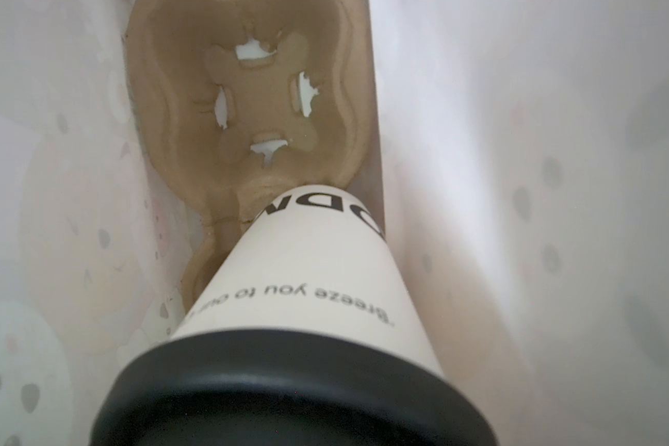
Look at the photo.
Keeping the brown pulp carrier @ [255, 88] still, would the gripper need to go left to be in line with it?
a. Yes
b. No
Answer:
a
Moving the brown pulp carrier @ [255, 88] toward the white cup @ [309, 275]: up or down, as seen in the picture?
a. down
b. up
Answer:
a
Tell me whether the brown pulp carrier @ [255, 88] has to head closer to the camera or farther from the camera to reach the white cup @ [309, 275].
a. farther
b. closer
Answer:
b
